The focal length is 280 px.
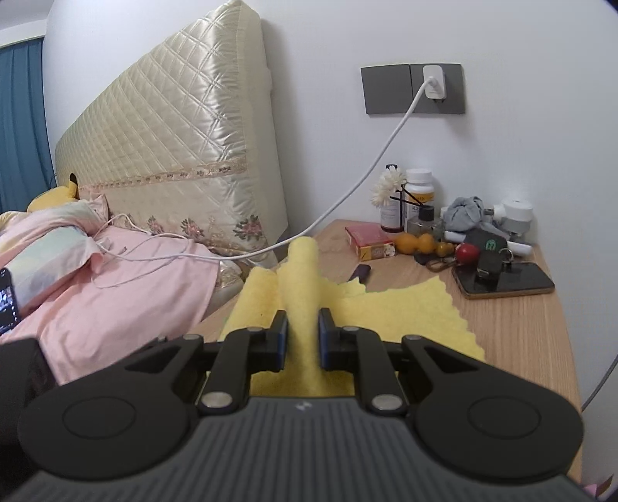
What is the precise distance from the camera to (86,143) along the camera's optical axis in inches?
32.79

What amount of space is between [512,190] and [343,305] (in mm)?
392

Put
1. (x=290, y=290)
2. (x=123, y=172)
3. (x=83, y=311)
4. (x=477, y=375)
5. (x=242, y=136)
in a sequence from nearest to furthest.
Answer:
(x=477, y=375), (x=290, y=290), (x=83, y=311), (x=242, y=136), (x=123, y=172)

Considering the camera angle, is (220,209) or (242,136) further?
(220,209)

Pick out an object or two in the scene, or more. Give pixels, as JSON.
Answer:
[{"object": "blue curtain", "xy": [19, 116]}]

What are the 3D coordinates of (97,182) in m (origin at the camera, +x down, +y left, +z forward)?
(-0.243, 0.751, 0.850)

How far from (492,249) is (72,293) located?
71.8 cm

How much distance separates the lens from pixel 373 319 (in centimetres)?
15.2

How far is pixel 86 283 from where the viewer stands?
0.47 meters

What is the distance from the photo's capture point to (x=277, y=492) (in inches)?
1.27

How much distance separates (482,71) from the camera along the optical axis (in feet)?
1.02

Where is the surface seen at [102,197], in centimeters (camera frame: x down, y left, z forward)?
(-18.0, 70.6, 84.1)

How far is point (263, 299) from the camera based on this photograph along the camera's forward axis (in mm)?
144

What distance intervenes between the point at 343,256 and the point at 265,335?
0.33m

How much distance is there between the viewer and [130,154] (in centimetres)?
64.4

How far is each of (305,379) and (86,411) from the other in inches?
3.20

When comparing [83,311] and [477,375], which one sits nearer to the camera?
[477,375]

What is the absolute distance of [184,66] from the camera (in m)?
0.45
